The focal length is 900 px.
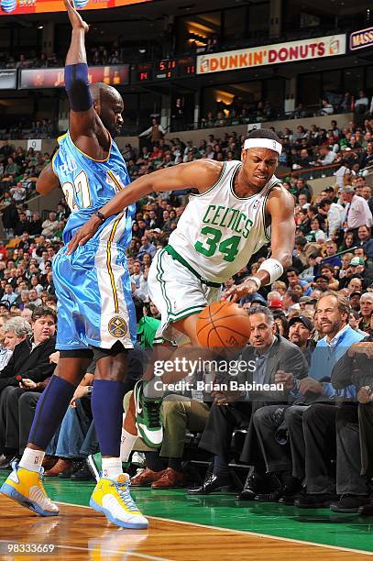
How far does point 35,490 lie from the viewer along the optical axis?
182 inches

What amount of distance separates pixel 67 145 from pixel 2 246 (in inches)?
812

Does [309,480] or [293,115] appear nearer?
[309,480]

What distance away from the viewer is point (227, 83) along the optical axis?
105 feet

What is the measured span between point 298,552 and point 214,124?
26919 millimetres

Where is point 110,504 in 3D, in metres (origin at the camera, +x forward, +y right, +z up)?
(4.34, -0.37, -1.08)

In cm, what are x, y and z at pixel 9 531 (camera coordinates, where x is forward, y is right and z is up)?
(402, -79, -112)

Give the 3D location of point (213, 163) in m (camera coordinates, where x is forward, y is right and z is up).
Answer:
(5.05, 0.15, 0.65)

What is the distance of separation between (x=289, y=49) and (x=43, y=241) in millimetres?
10535

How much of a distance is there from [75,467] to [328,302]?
280 centimetres

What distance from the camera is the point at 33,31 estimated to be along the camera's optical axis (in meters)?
35.6

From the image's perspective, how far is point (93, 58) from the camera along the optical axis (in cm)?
3312

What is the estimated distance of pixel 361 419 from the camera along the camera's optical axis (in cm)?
524

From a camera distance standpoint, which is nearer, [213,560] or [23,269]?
[213,560]

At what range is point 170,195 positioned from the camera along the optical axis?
2228cm

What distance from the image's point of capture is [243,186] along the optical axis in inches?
194

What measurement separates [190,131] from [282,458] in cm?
2547

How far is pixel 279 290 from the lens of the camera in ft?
35.9

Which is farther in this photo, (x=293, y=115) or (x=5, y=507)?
(x=293, y=115)

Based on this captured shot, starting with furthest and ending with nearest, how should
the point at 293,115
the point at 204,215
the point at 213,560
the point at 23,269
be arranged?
the point at 293,115
the point at 23,269
the point at 204,215
the point at 213,560

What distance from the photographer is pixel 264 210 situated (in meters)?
4.88

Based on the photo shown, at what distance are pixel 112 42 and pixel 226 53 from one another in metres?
7.14

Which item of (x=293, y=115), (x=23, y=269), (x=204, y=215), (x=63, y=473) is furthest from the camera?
(x=293, y=115)
